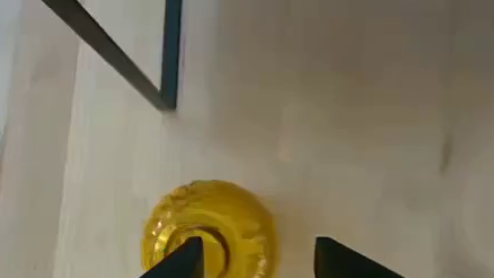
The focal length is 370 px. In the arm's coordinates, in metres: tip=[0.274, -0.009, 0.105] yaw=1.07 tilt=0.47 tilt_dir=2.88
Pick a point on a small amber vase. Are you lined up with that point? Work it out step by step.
Small amber vase: at (210, 210)
Going straight down, the gripper lands at: (260, 247)
Error right in the picture ≈ -0.019 m
Error up in the picture ≈ 0.014 m
Picture right, in the arm's axes = (cos(yaw), sin(yaw)) = (cos(1.07), sin(1.07)) = (0.480, 0.877)
Picture up, in the arm's axes = (-sin(yaw), cos(yaw)) = (-0.877, 0.480)
Move = error right × picture right + error up × picture up = -0.019 × (0.480, 0.877) + 0.014 × (-0.877, 0.480) = (-0.021, -0.010) m
Goal = tip + move = (0.274, -0.009) + (-0.021, -0.010) = (0.253, -0.019) m
Length of the move = √((-0.021)² + (-0.010)²) = 0.023 m
Lined up (within 0.02 m)? 0.023 ≥ 0.02, so no
